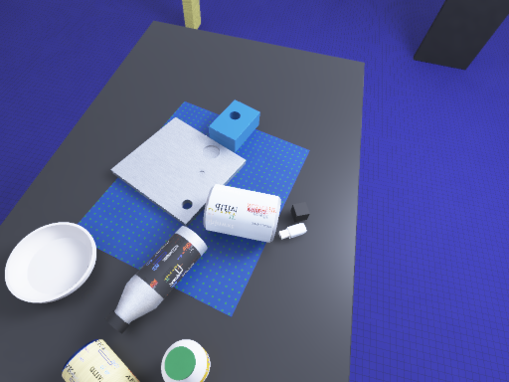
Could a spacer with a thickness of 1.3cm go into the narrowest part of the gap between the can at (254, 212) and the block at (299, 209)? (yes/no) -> yes
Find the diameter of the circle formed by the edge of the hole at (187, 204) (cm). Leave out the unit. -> 1.9
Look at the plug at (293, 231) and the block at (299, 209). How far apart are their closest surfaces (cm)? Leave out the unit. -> 0.8
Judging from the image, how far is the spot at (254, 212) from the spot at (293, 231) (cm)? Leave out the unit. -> 9.0
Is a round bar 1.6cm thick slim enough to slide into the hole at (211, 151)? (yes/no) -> yes
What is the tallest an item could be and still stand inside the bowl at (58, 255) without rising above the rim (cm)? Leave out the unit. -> 2.2
